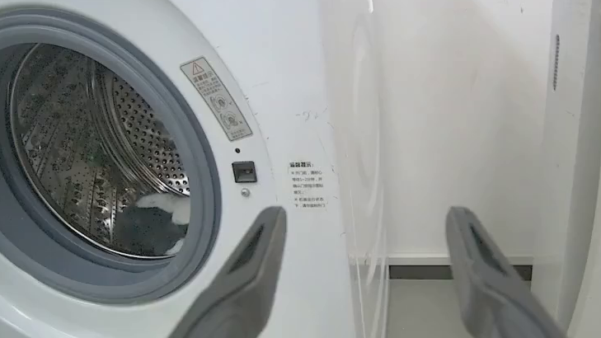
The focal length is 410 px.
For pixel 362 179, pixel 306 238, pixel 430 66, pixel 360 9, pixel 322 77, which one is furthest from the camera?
pixel 430 66

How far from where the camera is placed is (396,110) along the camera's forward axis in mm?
854

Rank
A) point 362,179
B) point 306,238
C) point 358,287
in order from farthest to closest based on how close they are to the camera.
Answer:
point 362,179 > point 358,287 > point 306,238

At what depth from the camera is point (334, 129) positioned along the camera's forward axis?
0.366 metres

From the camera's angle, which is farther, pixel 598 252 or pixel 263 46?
pixel 598 252

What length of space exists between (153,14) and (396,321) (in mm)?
738

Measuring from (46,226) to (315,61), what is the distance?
47.6 centimetres

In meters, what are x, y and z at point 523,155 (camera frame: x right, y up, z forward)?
(0.467, 0.030, 0.803)

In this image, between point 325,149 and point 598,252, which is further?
point 598,252

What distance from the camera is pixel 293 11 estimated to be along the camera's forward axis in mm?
338

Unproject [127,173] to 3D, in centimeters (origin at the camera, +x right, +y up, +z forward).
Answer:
(-26.7, -0.9, 67.5)

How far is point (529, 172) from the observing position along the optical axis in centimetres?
80.9

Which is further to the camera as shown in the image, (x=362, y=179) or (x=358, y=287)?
(x=362, y=179)

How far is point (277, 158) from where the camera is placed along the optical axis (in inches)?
15.12

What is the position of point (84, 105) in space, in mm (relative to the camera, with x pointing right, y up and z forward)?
(-303, 89, 626)

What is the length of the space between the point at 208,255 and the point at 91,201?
0.913ft

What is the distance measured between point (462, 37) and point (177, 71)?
1.939 ft

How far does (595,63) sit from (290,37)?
1.228ft

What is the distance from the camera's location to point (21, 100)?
0.578 metres

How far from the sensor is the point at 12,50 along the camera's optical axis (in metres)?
0.497

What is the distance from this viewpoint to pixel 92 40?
415 mm

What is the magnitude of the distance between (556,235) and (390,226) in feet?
1.339

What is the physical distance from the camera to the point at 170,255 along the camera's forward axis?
594 millimetres
